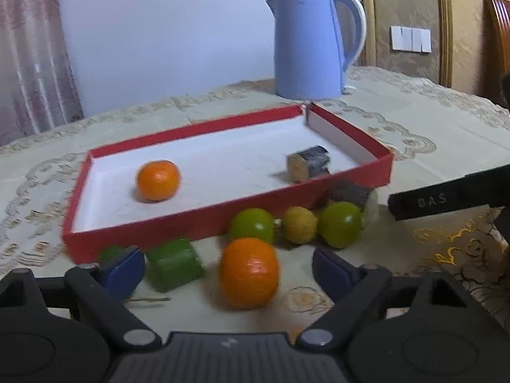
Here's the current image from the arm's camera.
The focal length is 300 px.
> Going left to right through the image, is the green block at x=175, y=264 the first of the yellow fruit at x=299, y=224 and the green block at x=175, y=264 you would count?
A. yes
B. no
A
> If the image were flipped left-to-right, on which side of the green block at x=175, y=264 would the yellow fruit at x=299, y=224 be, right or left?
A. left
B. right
A
